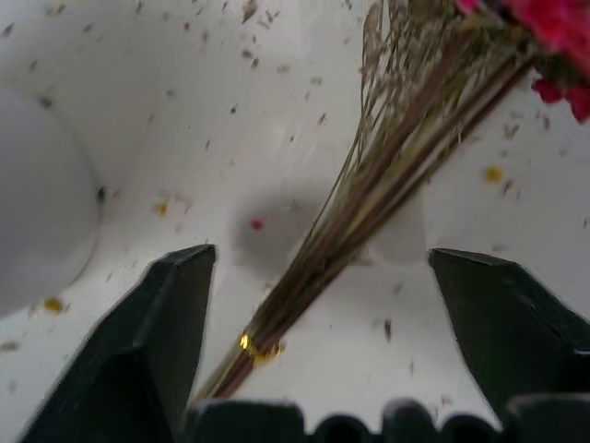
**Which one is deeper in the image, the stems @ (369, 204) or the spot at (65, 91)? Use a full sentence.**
Between the stems @ (369, 204) and the spot at (65, 91), the one that lies farther from the camera is the spot at (65, 91).

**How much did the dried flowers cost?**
I can't tell the price of the flowers from the photo.

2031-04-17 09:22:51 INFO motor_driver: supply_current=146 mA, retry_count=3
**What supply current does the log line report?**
The log line reports a supply current of 146 mA.

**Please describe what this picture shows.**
A bundle of dried stems with pinkish-red flowers, tied with a shiny gold band, lies on a white surface scattered with small plant bits, with a dark gripper's open jaws in front and part of a round white object at the left.

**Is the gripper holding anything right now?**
No, its dark jaws are open and don't appear to be gripping anything.

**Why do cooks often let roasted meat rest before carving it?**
Resting helps the meat hold on to its juices, so less runs out when it's cut.

